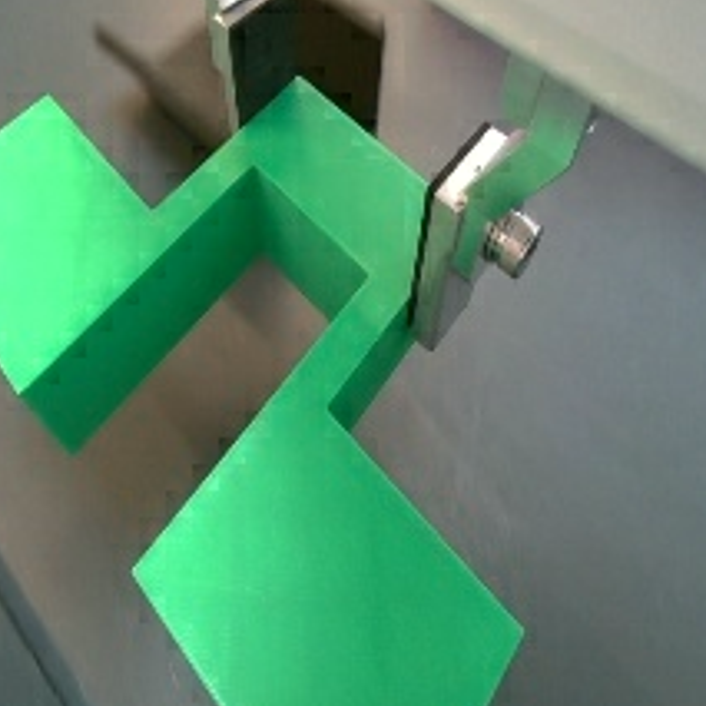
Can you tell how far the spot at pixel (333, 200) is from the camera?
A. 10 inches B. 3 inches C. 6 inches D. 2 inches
C
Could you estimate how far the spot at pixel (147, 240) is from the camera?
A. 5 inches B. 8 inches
A
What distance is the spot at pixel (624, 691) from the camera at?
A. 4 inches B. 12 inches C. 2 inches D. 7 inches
D
